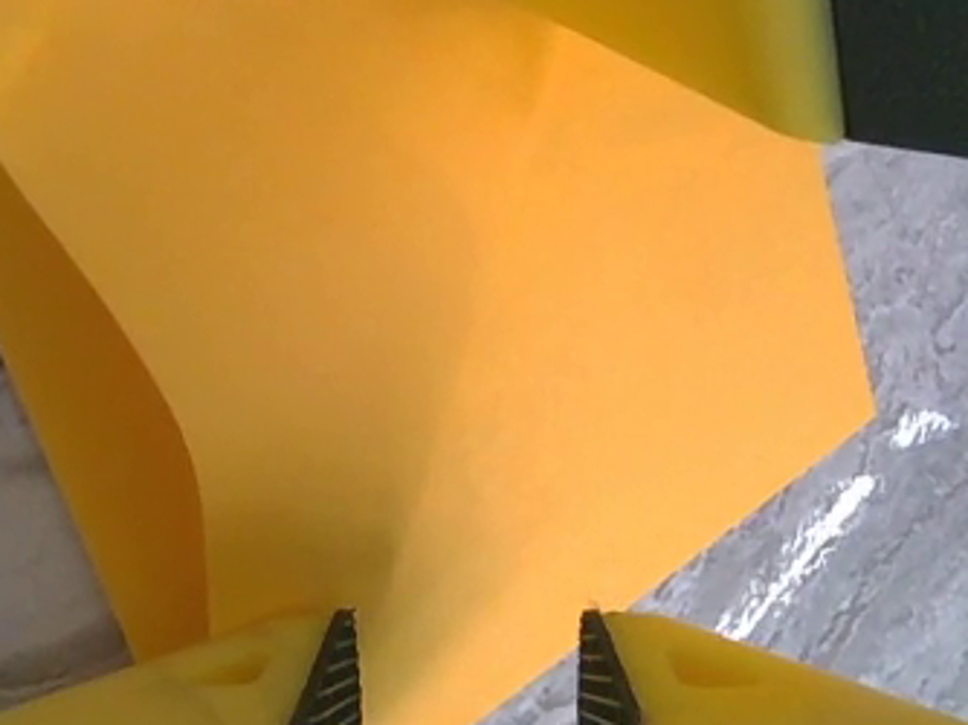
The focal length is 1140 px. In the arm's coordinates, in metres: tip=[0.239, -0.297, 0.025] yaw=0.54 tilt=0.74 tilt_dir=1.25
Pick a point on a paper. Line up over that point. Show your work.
Paper: at (384, 279)
Spot straight below the gripper: (382, 630)
Error right in the picture ≈ -0.001 m
Error up in the picture ≈ 0.032 m
Picture right, in the arm's axes = (cos(yaw), sin(yaw)) = (cos(0.54), sin(0.54)) = (0.858, 0.514)
Picture up, in the arm's axes = (-sin(yaw), cos(yaw)) = (-0.514, 0.858)
Move = error right × picture right + error up × picture up = -0.001 × (0.858, 0.514) + 0.032 × (-0.514, 0.858) = (-0.017, 0.027) m
New position = tip + move = (0.239, -0.297) + (-0.017, 0.027) = (0.222, -0.270) m
Length of the move = √((-0.017)² + 0.027²) = 0.032 m
Lined up before moving (within 0.02 m)? 0.032 ≥ 0.02, so no
